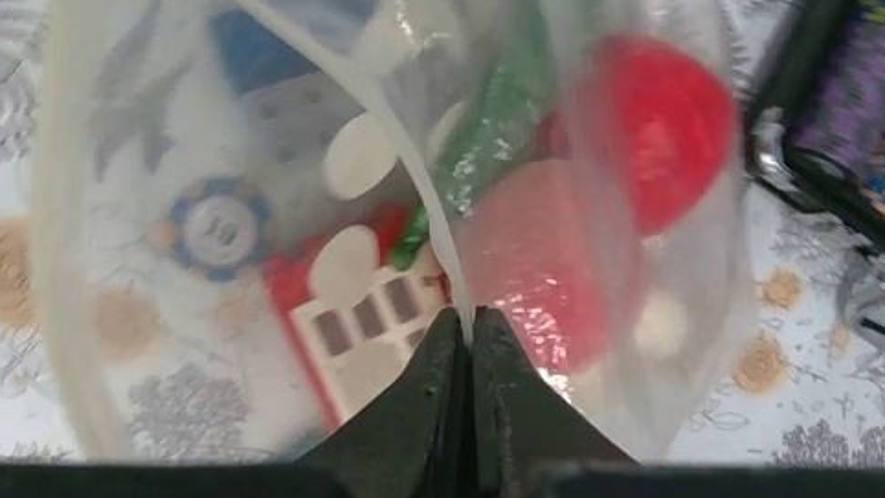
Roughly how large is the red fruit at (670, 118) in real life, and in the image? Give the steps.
Physical size ≈ 7.3 cm
Opposite edges: (642, 36), (698, 200)
Apparent size = √((698 − 642)² + (200 − 36)²) = 173 px
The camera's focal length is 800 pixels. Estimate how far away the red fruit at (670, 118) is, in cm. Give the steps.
Depth = focal length × physical size / apparent size = 800 × 7.3 / 173 = 33.8 cm
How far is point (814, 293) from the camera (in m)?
0.40
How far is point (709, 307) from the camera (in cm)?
37.9
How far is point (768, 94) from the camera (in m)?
0.36
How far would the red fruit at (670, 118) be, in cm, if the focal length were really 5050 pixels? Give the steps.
Depth = focal length × physical size / apparent size = 5050 × 7.3 / 173 = 213.1 cm
